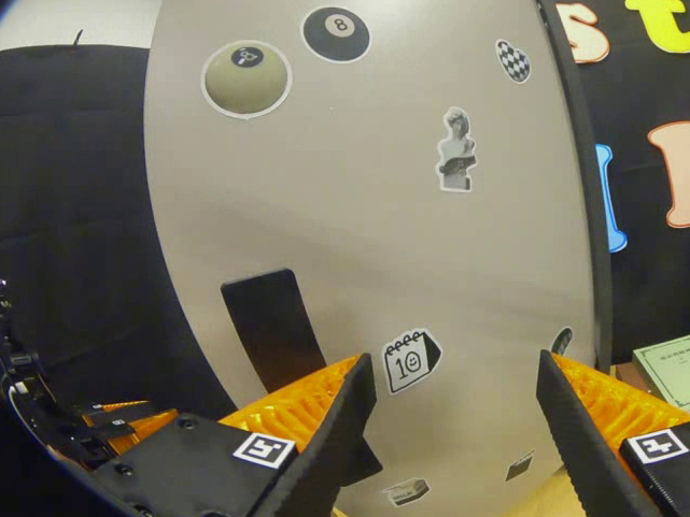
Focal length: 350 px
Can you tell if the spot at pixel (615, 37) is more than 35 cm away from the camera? Yes
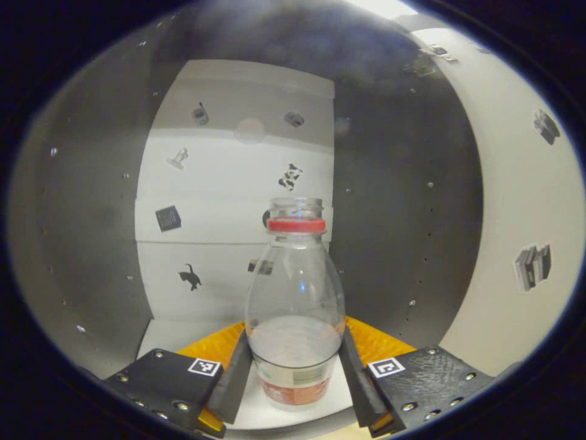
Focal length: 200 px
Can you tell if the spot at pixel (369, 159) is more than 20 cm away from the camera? Yes
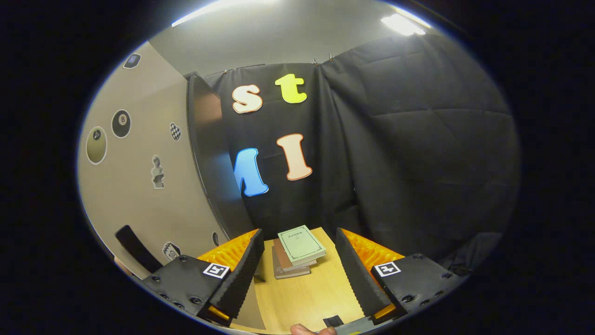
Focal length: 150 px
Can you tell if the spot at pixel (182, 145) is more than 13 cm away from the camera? Yes
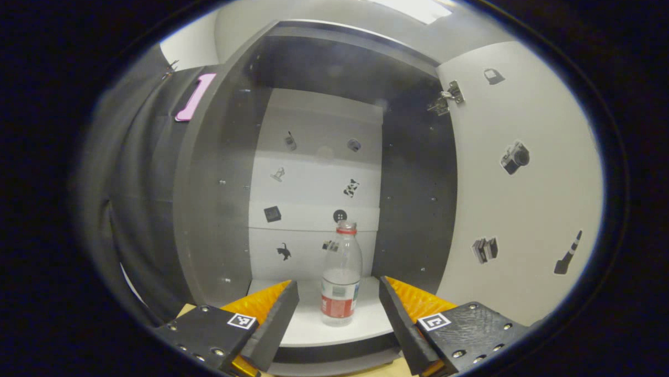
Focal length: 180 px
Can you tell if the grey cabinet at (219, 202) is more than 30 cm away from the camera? No
